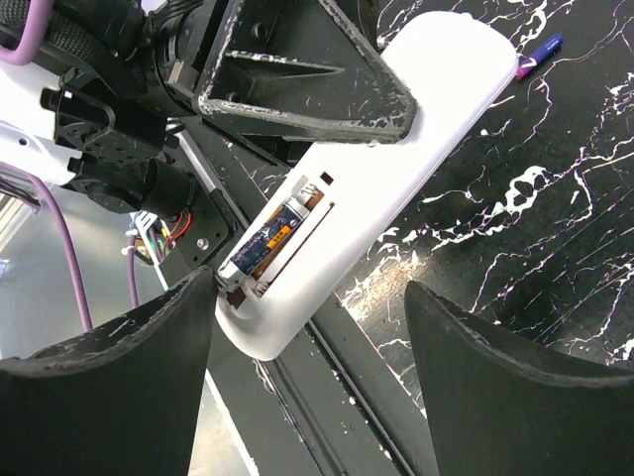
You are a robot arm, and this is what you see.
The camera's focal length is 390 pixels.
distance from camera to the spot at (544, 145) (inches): 12
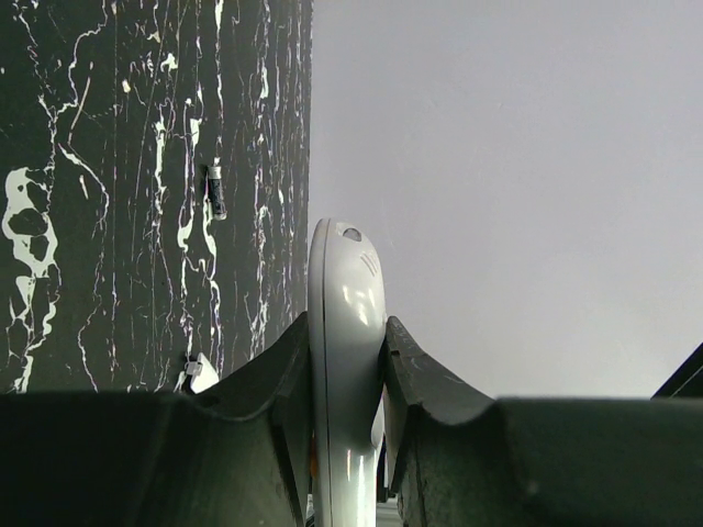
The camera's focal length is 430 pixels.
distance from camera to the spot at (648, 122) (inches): 29
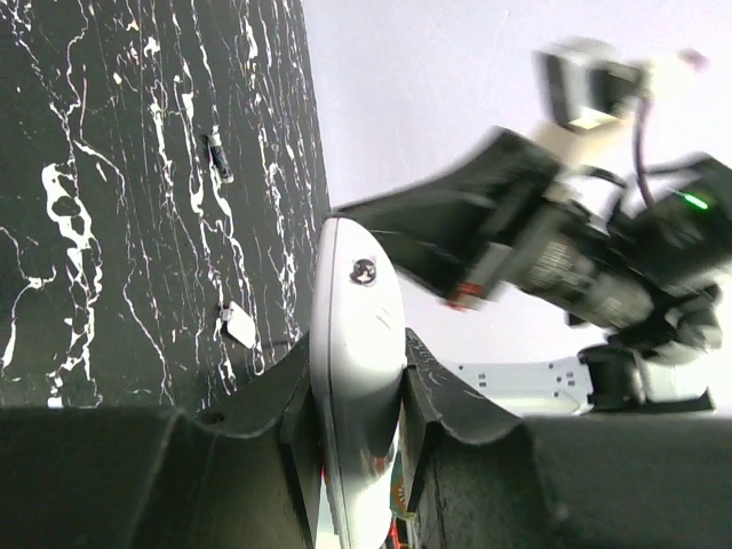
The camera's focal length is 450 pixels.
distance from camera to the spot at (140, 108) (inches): 11
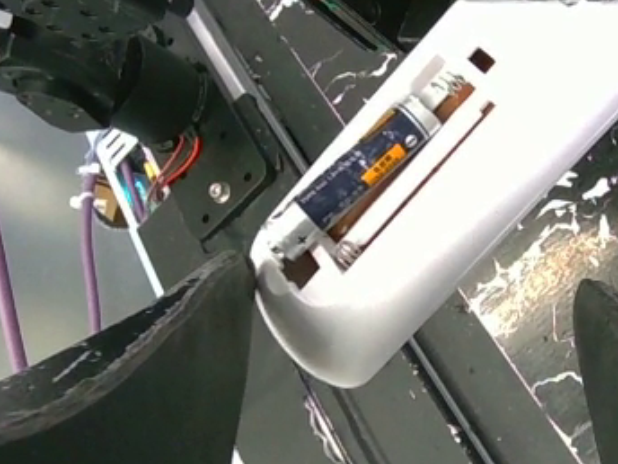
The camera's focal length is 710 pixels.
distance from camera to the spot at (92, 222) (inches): 22
